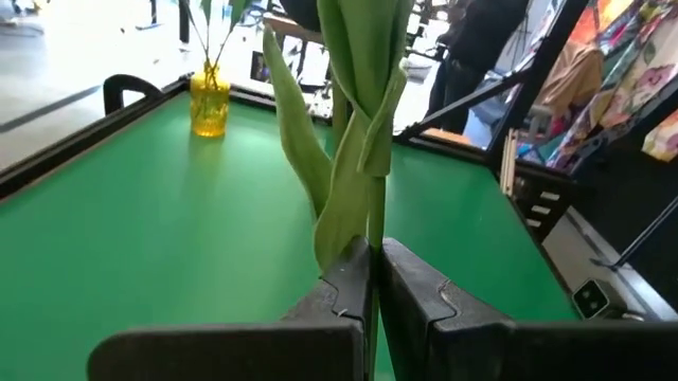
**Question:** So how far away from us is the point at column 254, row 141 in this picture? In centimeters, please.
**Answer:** The point at column 254, row 141 sits about 64.2 centimeters away.

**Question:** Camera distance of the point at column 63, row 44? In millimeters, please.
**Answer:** 2959 millimeters or so.

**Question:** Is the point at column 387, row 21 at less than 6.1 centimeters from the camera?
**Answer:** No

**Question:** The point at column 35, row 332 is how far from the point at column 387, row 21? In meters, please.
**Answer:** approx 0.363 meters

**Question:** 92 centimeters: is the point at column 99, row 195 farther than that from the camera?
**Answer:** No

